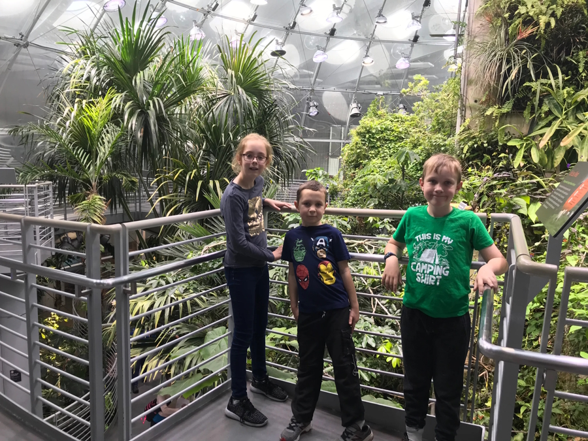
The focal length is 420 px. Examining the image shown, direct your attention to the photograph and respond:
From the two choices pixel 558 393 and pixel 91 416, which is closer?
pixel 558 393

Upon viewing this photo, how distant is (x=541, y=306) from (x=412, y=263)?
1.95 metres

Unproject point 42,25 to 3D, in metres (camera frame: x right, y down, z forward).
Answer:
(-6.01, -4.65, 10.02)

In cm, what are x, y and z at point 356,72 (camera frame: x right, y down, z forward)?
(256, -608, 1722)

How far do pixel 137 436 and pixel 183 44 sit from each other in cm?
524

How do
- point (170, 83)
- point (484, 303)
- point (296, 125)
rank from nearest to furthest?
point (484, 303) < point (170, 83) < point (296, 125)

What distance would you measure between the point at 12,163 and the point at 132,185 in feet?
19.8

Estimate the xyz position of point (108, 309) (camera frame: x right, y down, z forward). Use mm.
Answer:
(-2325, 1115, 5273)

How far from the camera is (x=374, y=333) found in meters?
2.26

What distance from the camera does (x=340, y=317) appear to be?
6.48 ft

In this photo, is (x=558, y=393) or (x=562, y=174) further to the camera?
(x=562, y=174)

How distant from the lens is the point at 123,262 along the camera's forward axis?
1885 mm

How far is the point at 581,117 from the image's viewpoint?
4.52 meters

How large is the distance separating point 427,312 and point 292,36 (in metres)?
15.7

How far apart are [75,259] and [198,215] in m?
7.99

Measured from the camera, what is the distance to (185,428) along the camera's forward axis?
7.20 ft

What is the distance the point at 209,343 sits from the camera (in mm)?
2525

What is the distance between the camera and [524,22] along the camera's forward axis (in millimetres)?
4965

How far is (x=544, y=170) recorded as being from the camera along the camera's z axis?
4691mm

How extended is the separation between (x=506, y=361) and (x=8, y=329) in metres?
2.53

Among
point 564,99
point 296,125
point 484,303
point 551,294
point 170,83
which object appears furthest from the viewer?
point 296,125

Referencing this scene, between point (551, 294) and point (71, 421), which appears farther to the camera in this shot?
point (71, 421)

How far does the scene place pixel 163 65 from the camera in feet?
17.7
